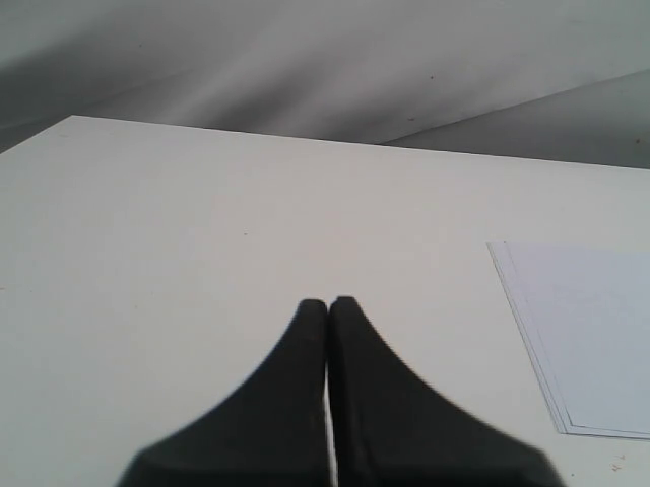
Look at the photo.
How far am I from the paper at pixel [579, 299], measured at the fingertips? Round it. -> 0.37 m
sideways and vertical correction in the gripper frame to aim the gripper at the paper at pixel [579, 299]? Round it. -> right 0.21 m and down 0.14 m
